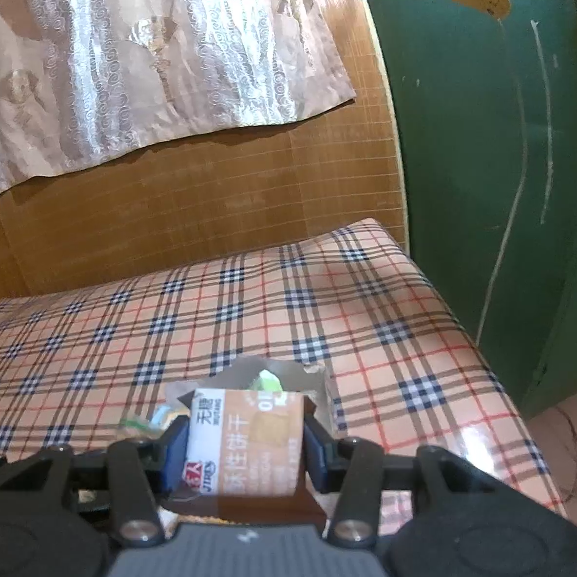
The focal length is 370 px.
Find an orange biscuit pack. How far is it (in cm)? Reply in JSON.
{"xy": [249, 441], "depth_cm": 11.4}
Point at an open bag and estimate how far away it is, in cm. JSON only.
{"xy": [289, 375], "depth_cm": 33.8}
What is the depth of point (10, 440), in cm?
37.6
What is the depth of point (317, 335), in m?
0.428
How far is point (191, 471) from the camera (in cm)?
11.1
